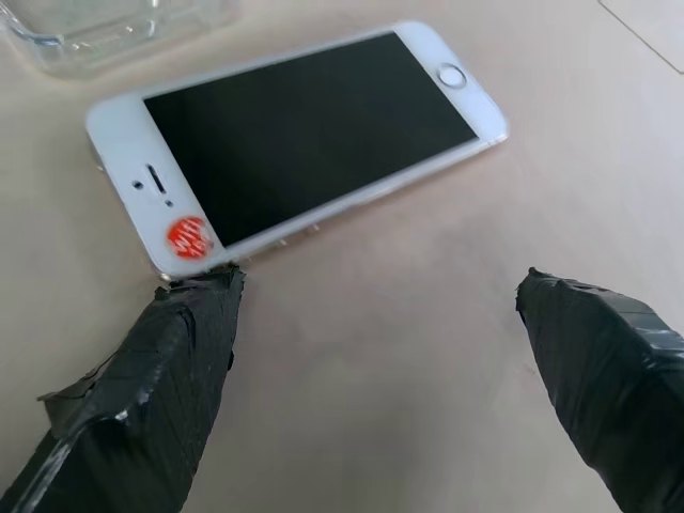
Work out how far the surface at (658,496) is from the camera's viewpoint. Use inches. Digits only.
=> 2.4
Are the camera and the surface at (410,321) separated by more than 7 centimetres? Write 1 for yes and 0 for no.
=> 1
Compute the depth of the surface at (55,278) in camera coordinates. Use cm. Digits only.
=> 9.6
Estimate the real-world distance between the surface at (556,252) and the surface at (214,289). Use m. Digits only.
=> 0.103
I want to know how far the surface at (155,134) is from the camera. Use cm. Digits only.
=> 11.3
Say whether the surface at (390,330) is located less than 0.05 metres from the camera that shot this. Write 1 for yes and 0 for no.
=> 0
